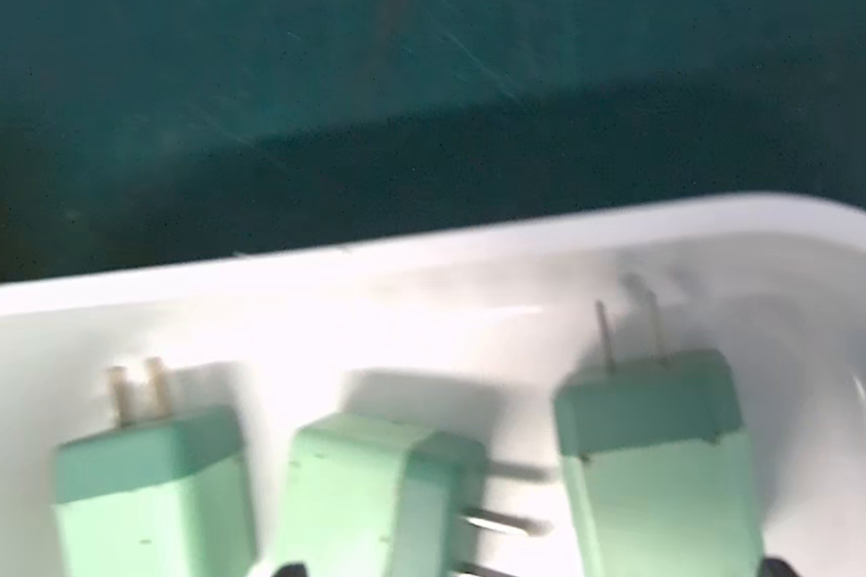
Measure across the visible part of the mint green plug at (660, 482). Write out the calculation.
True size: about 4.0 cm
Edges: (570, 498), (751, 467)
Size in pixels = sqrt((751 - 570)^2 + (498 - 467)^2) = 184 px
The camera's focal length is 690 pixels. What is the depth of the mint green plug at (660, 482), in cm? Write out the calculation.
Depth = focal length * true size / size in pixels = 690 * 4.0 / 184 = 15.0 cm
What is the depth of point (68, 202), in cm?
22.0
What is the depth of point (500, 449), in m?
0.19
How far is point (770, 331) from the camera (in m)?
0.17
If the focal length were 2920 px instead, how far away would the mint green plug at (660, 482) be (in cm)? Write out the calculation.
Depth = focal length * true size / size in pixels = 2920 * 4.0 / 184 = 63.5 cm
